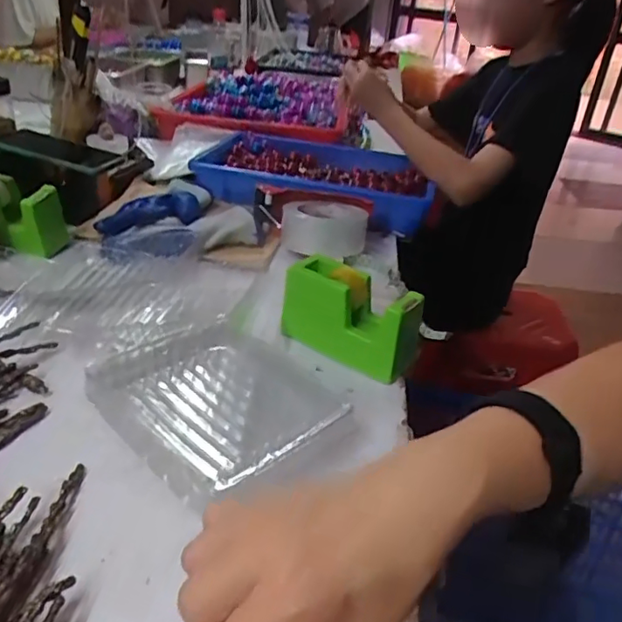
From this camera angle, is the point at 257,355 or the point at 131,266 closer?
the point at 257,355

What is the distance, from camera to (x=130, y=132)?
1.01 metres

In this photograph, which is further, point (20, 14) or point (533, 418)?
point (20, 14)

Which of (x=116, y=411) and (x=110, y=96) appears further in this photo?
(x=110, y=96)

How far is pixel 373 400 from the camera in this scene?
500 millimetres

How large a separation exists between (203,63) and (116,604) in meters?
1.46

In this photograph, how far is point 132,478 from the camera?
0.40 metres

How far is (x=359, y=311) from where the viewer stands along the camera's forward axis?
55.7 centimetres

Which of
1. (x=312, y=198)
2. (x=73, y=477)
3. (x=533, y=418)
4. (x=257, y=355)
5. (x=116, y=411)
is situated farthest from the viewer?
(x=312, y=198)

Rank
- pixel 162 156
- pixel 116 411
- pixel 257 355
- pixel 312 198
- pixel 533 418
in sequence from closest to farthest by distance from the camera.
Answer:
pixel 533 418
pixel 116 411
pixel 257 355
pixel 312 198
pixel 162 156

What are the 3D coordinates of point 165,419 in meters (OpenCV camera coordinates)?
(-0.114, 0.086, 0.447)

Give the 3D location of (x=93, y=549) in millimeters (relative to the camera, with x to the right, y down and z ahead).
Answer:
(-136, 149, 354)

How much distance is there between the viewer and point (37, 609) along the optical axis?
29.8cm

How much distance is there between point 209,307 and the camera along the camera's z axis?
0.61m

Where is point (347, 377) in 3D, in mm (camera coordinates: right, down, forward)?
(34, 62, 534)

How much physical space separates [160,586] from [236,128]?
0.84 meters

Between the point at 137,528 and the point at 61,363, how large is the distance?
189 millimetres

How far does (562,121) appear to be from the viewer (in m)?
1.14

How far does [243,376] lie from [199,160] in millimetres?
436

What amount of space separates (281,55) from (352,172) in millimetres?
1007

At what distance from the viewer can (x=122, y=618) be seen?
0.32 metres

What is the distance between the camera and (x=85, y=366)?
0.49 metres

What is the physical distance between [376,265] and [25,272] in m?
0.40
